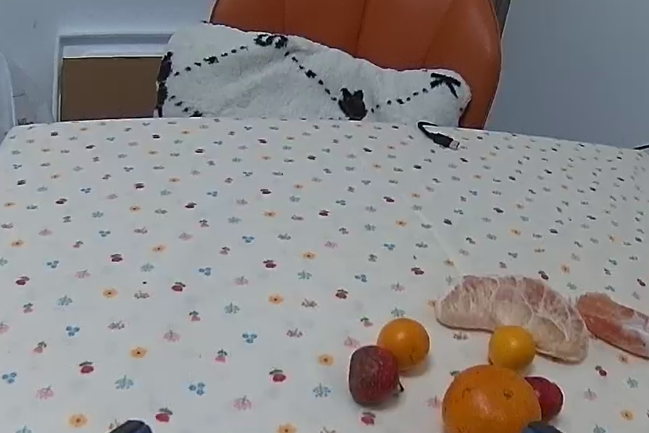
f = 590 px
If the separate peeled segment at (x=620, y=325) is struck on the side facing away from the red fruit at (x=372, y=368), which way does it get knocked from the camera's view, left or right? left
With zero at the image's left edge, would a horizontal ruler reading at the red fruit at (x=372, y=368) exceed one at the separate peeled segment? no
